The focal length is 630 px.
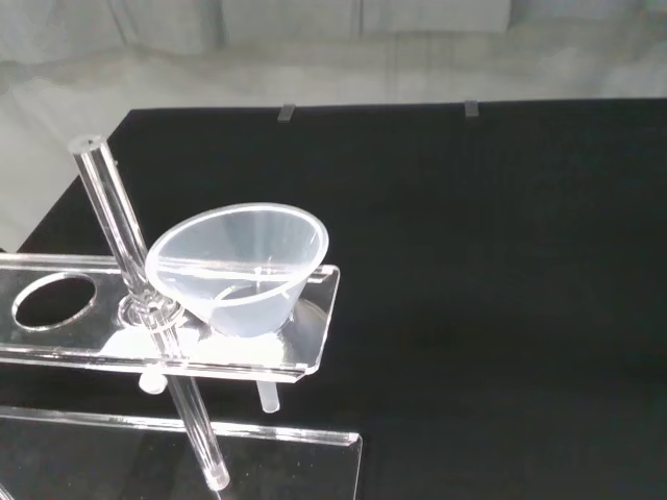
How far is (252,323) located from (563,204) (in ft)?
1.566

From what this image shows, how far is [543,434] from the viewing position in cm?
46.6

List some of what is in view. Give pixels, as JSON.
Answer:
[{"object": "transparent acrylic funnel stand", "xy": [313, 344]}]

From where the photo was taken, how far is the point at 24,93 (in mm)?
1318

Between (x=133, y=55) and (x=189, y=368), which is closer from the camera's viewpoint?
(x=189, y=368)

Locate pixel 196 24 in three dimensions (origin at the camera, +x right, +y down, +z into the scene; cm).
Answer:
(-25.0, -40.4, 114.3)

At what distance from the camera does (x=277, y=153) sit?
31.84 inches

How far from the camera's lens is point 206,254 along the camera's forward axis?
0.337 meters

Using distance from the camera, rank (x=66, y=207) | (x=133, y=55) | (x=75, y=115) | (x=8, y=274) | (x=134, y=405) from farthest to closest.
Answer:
(x=75, y=115) > (x=133, y=55) > (x=66, y=207) > (x=134, y=405) > (x=8, y=274)

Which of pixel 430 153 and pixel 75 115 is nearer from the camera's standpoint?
pixel 430 153

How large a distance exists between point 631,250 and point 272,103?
81.8cm

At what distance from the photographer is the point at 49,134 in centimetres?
139.2

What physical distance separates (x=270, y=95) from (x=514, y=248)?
0.754 m

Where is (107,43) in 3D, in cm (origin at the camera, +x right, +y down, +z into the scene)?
(-42.8, -39.0, 120.4)

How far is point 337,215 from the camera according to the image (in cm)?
69.7

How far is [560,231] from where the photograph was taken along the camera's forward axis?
2.113 feet

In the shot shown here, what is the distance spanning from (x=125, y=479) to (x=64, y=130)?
110.0 centimetres

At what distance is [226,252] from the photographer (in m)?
0.338
